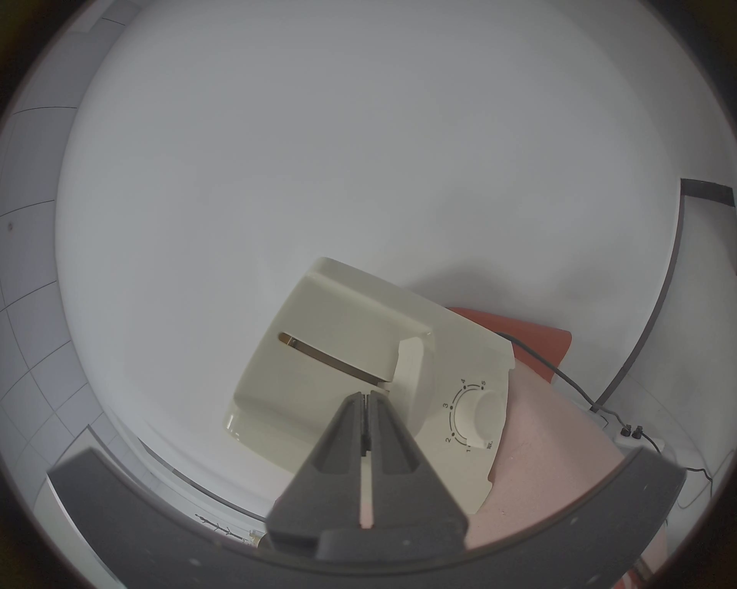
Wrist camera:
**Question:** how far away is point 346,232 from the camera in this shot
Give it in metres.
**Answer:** Around 0.250 m

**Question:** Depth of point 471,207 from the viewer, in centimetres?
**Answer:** Around 22.9 cm

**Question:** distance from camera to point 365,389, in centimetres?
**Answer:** Around 8.9 cm

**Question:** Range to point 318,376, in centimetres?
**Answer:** Around 8.4 cm

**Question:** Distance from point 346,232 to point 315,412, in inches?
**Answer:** Around 8.5 in

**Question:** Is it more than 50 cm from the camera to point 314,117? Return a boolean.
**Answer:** False

